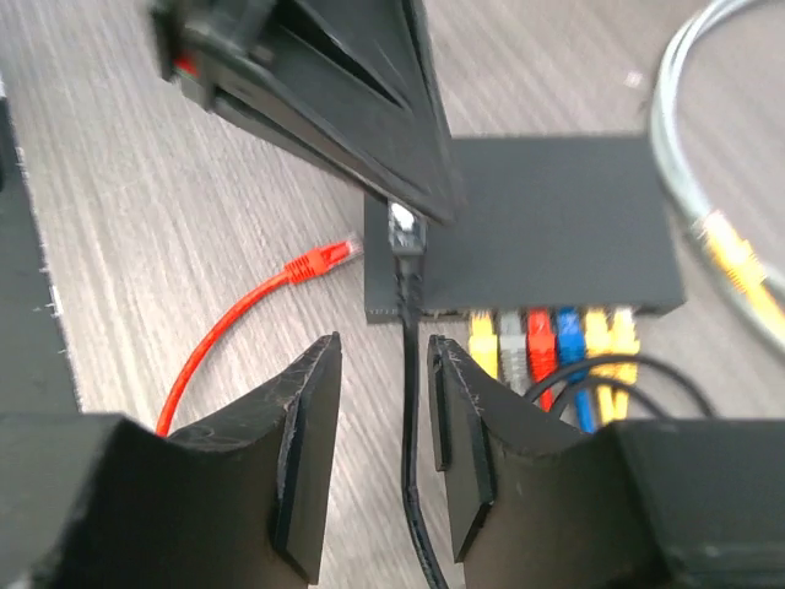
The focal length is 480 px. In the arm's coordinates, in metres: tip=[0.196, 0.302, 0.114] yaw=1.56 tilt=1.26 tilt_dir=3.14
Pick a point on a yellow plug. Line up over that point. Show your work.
Yellow plug: at (483, 342)
Spot straight below the gripper: (393, 403)
Gap right in the image: about 0.044 m
Gap up in the image: about 0.025 m
Image right, in the arm's axes = (cos(yaw), sin(yaw)) = (cos(1.56), sin(1.56)) = (0.011, 1.000)
Image up, in the arm's axes = (-sin(yaw), cos(yaw)) = (-1.000, 0.011)
Move = gap right * image right + gap up * image up = 0.044 * (0.011, 1.000) + 0.025 * (-1.000, 0.011) = (-0.025, 0.044) m
New position = tip + move = (0.196, 0.302) + (-0.025, 0.044) = (0.171, 0.346) m
Length of the move = sqrt((-0.025)^2 + 0.044^2) = 0.051 m
Lined up before moving (within 0.02 m)? 0.051 >= 0.02, so no
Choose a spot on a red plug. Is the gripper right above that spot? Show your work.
Red plug: at (541, 338)
Spot straight below the gripper: (393, 403)
Gap right in the image: about 0.072 m
Gap up in the image: about 0.028 m
Image right, in the arm's axes = (cos(yaw), sin(yaw)) = (cos(1.56), sin(1.56)) = (0.011, 1.000)
Image up, in the arm's axes = (-sin(yaw), cos(yaw)) = (-1.000, 0.011)
Move = gap right * image right + gap up * image up = 0.072 * (0.011, 1.000) + 0.028 * (-1.000, 0.011) = (-0.027, 0.072) m
New position = tip + move = (0.196, 0.302) + (-0.027, 0.072) = (0.169, 0.374) m
Length of the move = sqrt((-0.027)^2 + 0.072^2) = 0.077 m
Lined up (within 0.02 m)? 0.077 >= 0.02, so no
